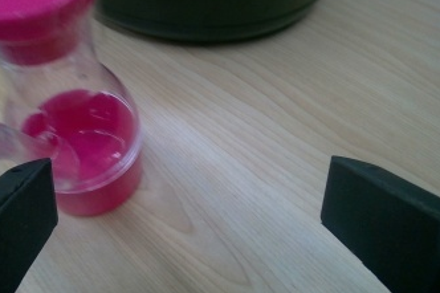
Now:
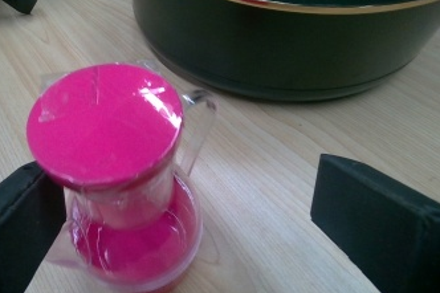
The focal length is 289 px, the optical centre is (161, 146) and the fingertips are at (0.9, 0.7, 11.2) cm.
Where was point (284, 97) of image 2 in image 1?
[206, 36]
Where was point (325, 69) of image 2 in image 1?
[237, 2]
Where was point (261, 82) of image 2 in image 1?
[182, 21]
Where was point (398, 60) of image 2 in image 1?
out of view
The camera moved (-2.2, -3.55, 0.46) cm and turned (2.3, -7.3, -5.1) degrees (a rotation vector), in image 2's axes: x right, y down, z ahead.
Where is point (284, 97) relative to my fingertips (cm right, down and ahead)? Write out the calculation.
In image 1: (206, 36)
Lens distortion: small
With the camera's turn undone = (206, 36) rotated by (-2.3, 7.3, 5.1) degrees = (253, 52)
Disparity in y = 52 - 97 = -45 px
Pixels from centre = 52 - 146 = -94 px
Depth = (focal length × move down - pixels from centre × move ahead) / disparity = (289 × (-3.55) - (-94) × 0.46) / (-45) = (-1025.95 - (-43.24)) / (-45) = -982.71 / (-45) = 21.8 cm
Right of the camera = (x - centre x) × depth / focal length = (284 - 161) × 21.8 / 289 = 9.3 cm
Down from the camera = (y - centre y) × depth / focal length = (97 - 146) × 21.8 / 289 = -3.7 cm
From the fingertips = (right, down, depth) - fingertips = (9.3, -3.7, 21.8) - (0.9, 0.7, 11.2) = (8.4, -4.4, 10.6) cm
Between the fingers? no
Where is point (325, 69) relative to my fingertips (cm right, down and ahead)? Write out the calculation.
In image 1: (237, 2)
Lens distortion: small
With the camera's turn undone = (237, 2) rotated by (-2.3, 7.3, 5.1) degrees = (289, 19)
Disparity in y = 19 - 69 = -50 px
Pixels from centre = 19 - 146 = -127 px
Depth = (focal length × move down - pixels from centre × move ahead) / disparity = (289 × (-3.55) - (-127) × 0.46) / (-50) = (-1025.95 - (-58.42)) / (-50) = -967.53 / (-50) = 19.4 cm
Right of the camera = (x - centre x) × depth / focal length = (325 - 161) × 19.4 / 289 = 11.0 cm
Down from the camera = (y - centre y) × depth / focal length = (69 - 146) × 19.4 / 289 = -5.2 cm
From the fingertips = (right, down, depth) - fingertips = (11.0, -5.2, 19.4) - (0.9, 0.7, 11.2) = (10.1, -5.9, 8.2) cm
Between the fingers? no
